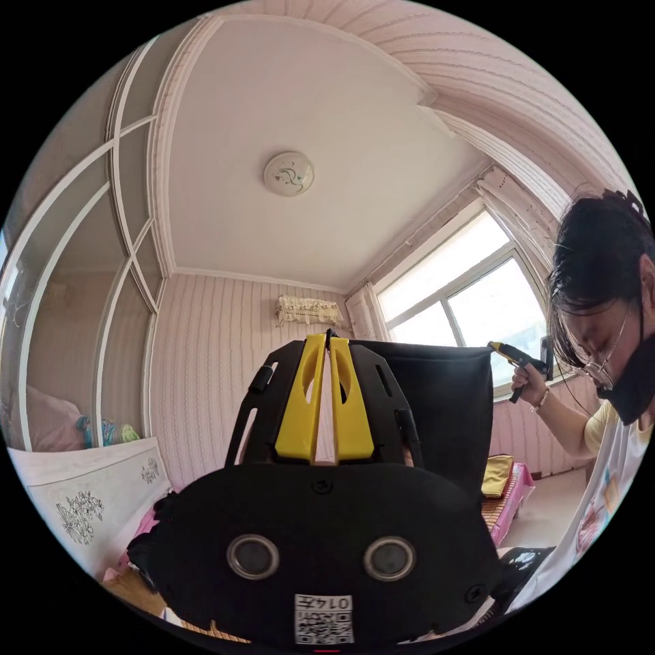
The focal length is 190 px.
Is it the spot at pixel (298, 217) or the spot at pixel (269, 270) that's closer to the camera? the spot at pixel (298, 217)
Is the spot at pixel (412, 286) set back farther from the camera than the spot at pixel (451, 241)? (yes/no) yes
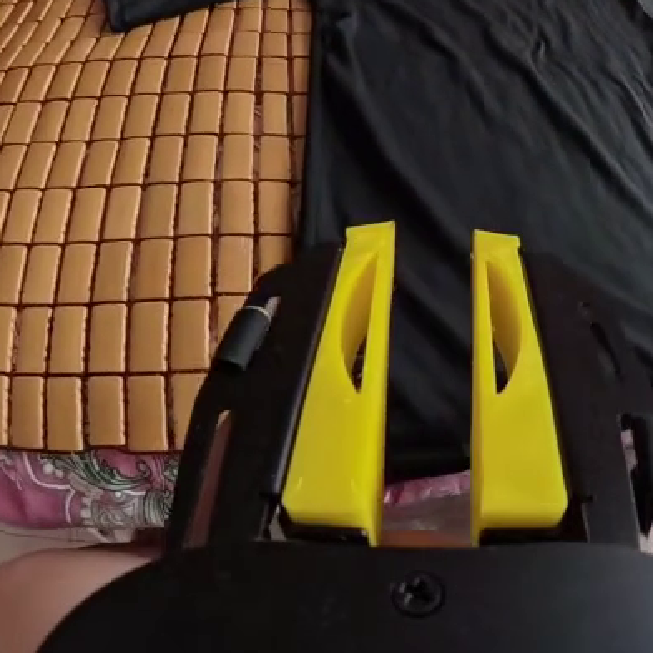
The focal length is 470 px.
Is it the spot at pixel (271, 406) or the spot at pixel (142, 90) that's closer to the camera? the spot at pixel (271, 406)
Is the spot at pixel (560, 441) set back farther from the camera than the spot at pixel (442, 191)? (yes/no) no
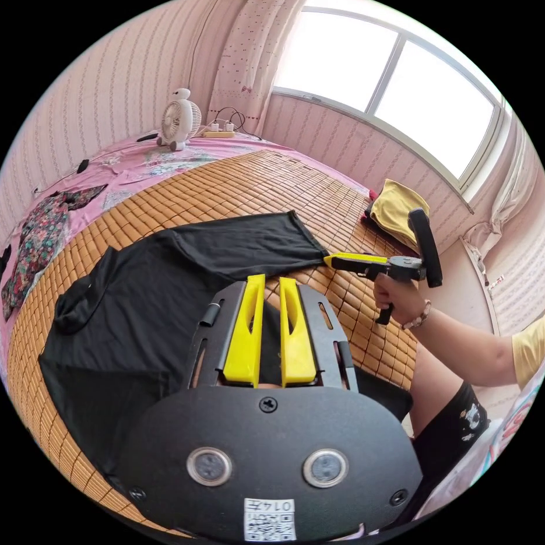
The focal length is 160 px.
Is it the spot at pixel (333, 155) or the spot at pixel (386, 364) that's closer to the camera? the spot at pixel (386, 364)
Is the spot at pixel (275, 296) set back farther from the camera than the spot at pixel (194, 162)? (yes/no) no
